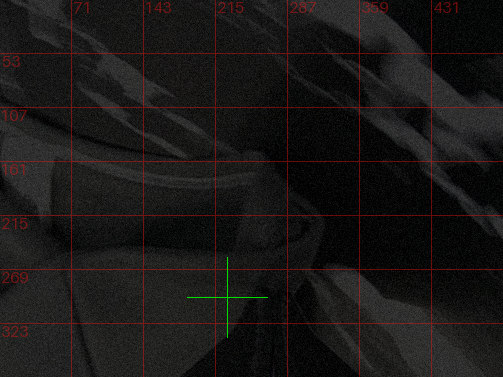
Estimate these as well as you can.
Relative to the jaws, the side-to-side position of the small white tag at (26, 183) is 9.0 centimeters to the left.
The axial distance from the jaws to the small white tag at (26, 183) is 5.7 centimeters.
